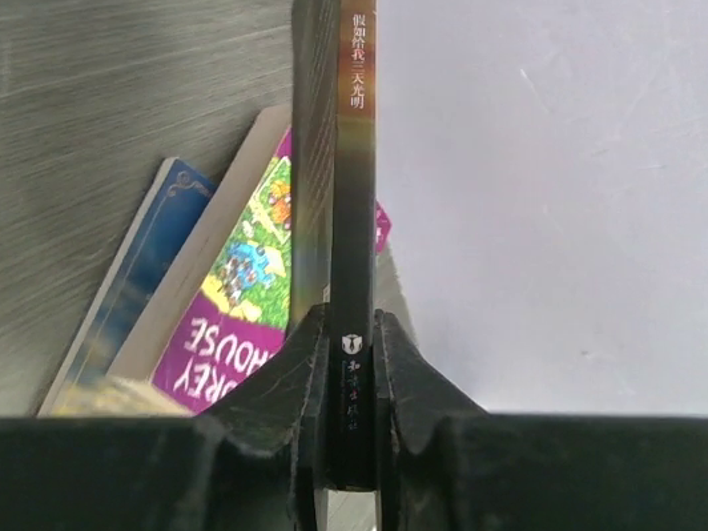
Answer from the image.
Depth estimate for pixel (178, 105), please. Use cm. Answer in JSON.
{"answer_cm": 34.1}

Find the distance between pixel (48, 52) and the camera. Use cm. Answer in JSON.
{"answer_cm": 28.5}

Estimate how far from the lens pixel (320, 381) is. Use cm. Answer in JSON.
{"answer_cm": 9.8}

